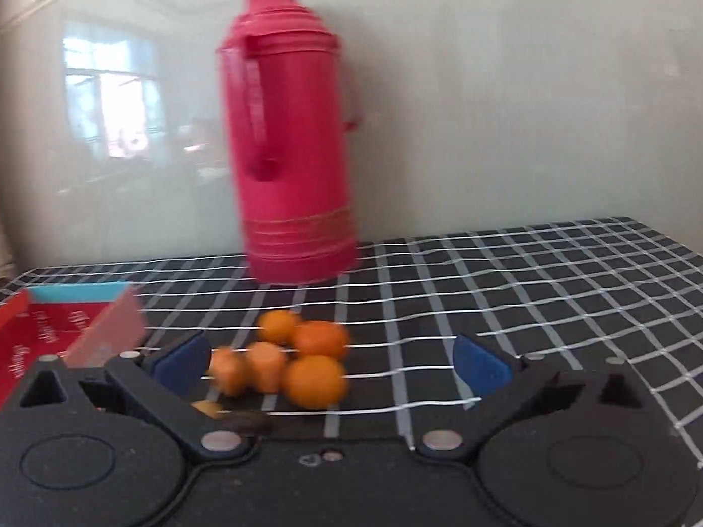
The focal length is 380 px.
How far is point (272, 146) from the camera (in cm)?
37.1
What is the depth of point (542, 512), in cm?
3.5
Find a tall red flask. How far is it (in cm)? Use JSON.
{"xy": [279, 56], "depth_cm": 34.2}
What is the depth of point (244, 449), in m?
0.054
